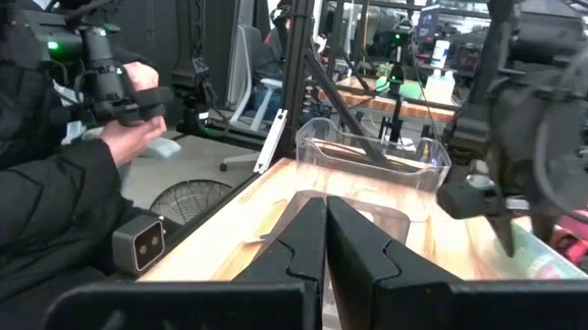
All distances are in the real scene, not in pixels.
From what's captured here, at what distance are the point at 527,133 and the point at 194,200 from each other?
1.073 meters

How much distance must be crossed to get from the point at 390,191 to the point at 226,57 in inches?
137.12

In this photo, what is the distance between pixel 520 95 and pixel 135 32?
305.4 cm

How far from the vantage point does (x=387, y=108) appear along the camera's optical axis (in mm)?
1637

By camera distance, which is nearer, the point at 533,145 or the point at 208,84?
the point at 533,145

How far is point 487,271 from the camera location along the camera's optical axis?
0.442m

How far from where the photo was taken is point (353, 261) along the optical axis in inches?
2.85

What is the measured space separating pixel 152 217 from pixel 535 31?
1.457ft

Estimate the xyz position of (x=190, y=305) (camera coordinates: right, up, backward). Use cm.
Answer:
(-1.1, -1.5, -3.5)

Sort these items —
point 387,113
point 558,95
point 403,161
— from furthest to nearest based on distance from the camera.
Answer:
point 387,113
point 403,161
point 558,95

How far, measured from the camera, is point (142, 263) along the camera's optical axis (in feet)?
1.153

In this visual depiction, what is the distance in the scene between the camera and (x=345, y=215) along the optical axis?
89 millimetres

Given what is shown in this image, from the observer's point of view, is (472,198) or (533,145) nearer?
(533,145)

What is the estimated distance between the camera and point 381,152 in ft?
1.993

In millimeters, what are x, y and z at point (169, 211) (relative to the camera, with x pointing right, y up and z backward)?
(-444, -165, -1195)

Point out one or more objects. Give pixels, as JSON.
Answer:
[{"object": "person", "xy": [37, 182]}]

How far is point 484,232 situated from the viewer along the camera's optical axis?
538 mm

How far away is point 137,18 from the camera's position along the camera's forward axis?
8.898 ft
